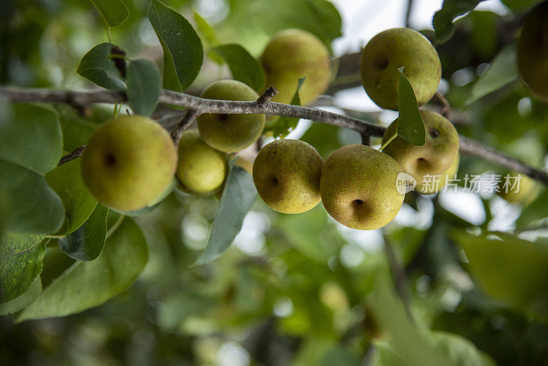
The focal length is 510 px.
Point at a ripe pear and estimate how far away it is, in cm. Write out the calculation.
Position in the image: (129, 162)
Opposite edges: (96, 197), (162, 127)
Span in the image = √((162 − 96)² + (197 − 127)²) = 96 px
Actual span ≈ 4.0 cm
Depth = focal length × actual span ÷ span in the image = 510 × 4.0 ÷ 96 = 21.2 cm
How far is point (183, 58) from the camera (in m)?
0.276
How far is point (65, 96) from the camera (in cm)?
20.4
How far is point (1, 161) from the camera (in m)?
0.221
